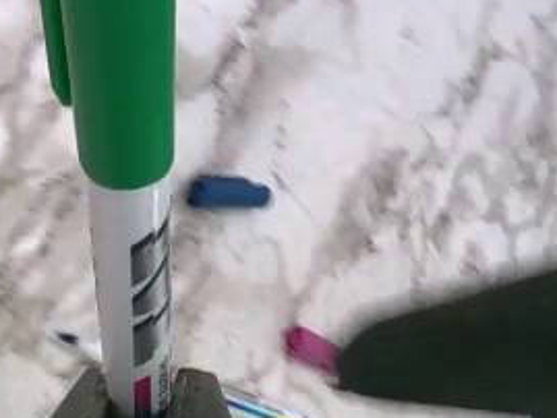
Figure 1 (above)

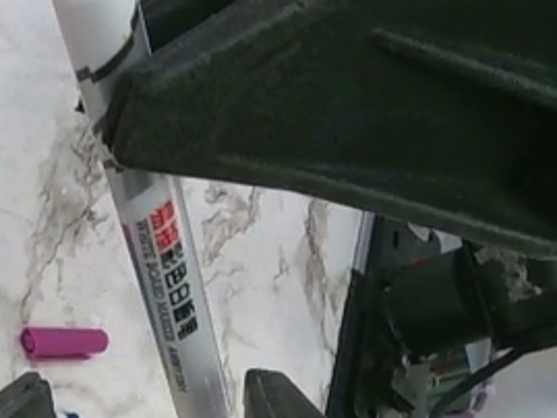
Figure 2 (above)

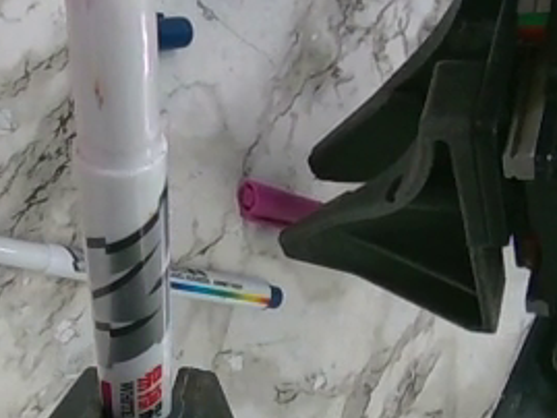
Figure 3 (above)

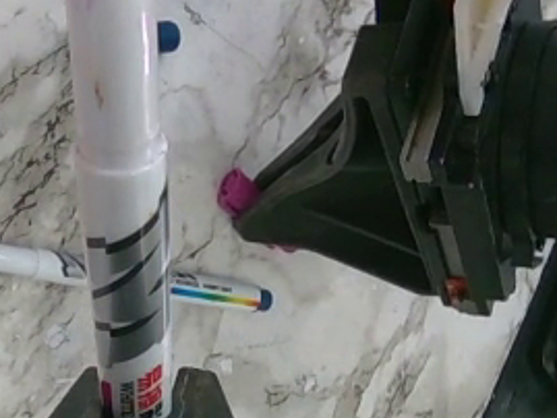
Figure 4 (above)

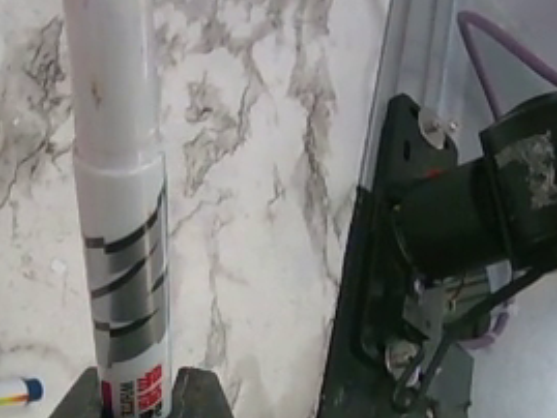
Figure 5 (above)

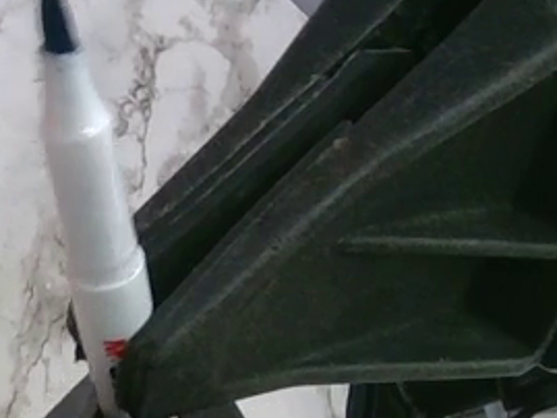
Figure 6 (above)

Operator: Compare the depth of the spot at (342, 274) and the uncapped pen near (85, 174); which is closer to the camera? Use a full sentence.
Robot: Between the spot at (342, 274) and the uncapped pen near (85, 174), the one that comes first in depth is the uncapped pen near (85, 174).
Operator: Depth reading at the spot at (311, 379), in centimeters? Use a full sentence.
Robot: As far as I can tell, the spot at (311, 379) is 12.4 centimetres from the camera.
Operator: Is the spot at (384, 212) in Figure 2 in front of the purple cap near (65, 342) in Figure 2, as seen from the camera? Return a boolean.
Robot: true
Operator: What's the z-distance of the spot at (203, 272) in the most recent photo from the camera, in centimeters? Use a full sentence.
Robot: The distance from the camera to the spot at (203, 272) in the most recent photo is 10.6 centimetres.
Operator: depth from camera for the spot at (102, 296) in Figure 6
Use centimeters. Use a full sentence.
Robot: The spot at (102, 296) in Figure 6 sits 10.1 centimetres from the camera.
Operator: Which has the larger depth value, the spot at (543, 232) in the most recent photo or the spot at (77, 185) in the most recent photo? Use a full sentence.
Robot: Of the spot at (543, 232) in the most recent photo and the spot at (77, 185) in the most recent photo, the one with the larger depth is the spot at (543, 232) in the most recent photo.
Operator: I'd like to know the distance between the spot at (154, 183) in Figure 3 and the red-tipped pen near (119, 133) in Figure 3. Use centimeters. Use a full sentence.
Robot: Measured in 3D, the distance from the spot at (154, 183) in Figure 3 to the red-tipped pen near (119, 133) in Figure 3 is 0.8 centimetres.
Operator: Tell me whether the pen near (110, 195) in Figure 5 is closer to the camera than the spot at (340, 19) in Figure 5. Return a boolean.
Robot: true
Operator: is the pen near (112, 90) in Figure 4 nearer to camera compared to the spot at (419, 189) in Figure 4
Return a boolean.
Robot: true
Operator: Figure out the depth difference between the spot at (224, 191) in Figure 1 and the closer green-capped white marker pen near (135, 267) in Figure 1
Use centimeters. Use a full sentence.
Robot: Along the optical axis, the spot at (224, 191) in Figure 1 is offset behind the green-capped white marker pen near (135, 267) in Figure 1 by 23.2 centimetres.
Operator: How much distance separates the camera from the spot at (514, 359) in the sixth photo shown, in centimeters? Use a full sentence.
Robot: The range from the camera to the spot at (514, 359) in the sixth photo shown is 14.4 centimetres.
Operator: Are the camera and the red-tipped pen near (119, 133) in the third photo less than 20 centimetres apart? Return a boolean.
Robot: true
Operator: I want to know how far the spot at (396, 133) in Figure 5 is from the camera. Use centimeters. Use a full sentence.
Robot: From the lens, the spot at (396, 133) in Figure 5 is about 54.1 centimetres away.
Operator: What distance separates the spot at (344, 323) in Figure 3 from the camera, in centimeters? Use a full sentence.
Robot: The range from the camera to the spot at (344, 323) in Figure 3 is 34.5 centimetres.
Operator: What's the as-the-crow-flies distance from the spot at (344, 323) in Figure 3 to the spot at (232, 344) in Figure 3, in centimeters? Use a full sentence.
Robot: The spot at (344, 323) in Figure 3 and the spot at (232, 344) in Figure 3 are 6.3 centimetres apart.
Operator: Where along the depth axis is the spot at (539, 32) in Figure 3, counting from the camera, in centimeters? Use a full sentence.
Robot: The distance from the camera to the spot at (539, 32) in Figure 3 is 20.0 centimetres.
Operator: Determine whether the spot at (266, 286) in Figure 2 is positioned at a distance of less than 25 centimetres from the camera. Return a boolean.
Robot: false
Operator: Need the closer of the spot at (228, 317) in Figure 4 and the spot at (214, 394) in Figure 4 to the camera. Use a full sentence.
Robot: Of the spot at (228, 317) in Figure 4 and the spot at (214, 394) in Figure 4, the shallower in depth is the spot at (214, 394) in Figure 4.
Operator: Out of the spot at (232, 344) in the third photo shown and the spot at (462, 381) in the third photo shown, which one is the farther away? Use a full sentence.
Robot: Given the spot at (232, 344) in the third photo shown and the spot at (462, 381) in the third photo shown, the farther one from the lens is the spot at (462, 381) in the third photo shown.
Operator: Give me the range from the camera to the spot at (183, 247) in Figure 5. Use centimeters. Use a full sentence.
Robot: The estimated depth of the spot at (183, 247) in Figure 5 from the camera is 38.1 centimetres.
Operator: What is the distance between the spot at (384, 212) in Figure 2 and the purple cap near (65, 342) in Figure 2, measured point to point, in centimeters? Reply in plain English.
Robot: Straight-line distance, the spot at (384, 212) in Figure 2 to the purple cap near (65, 342) in Figure 2: 24.9 centimetres.
